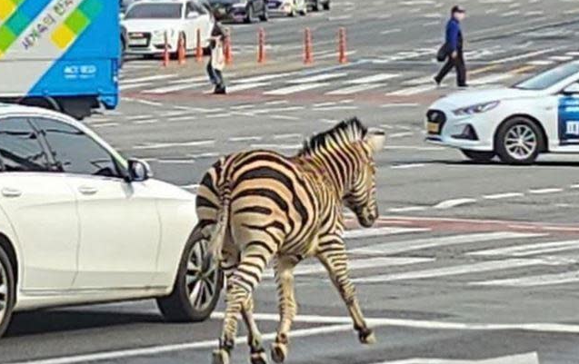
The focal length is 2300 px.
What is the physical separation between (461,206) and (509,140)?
6016mm

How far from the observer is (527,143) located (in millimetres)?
30106

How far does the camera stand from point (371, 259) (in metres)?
19.2

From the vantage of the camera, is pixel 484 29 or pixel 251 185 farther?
pixel 484 29

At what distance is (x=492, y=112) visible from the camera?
30.2 m

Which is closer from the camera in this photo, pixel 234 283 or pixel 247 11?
pixel 234 283

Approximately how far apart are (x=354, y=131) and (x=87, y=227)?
71.4 inches

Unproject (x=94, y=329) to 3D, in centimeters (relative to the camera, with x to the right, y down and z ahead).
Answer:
(-123, 93, 1455)

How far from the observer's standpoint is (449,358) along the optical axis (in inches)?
520

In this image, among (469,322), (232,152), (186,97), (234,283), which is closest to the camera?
(234,283)

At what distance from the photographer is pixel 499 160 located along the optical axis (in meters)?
30.7

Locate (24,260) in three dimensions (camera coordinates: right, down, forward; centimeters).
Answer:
(-156, 47, 1353)

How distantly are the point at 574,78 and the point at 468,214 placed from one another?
7.39m

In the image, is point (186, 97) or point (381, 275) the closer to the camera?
point (381, 275)

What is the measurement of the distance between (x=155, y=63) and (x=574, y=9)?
2709cm

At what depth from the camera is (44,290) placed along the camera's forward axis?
541 inches

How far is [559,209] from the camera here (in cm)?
2410

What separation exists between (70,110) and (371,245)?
37.9ft

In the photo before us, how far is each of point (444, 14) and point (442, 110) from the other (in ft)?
153

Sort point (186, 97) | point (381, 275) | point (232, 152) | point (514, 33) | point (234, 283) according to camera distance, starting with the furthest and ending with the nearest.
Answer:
point (514, 33) > point (186, 97) > point (232, 152) > point (381, 275) > point (234, 283)

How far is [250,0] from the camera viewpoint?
7383cm

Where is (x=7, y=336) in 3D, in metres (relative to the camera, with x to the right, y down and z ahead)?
(-1.71, 0.94, 13.94)

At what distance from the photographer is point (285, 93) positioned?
150ft
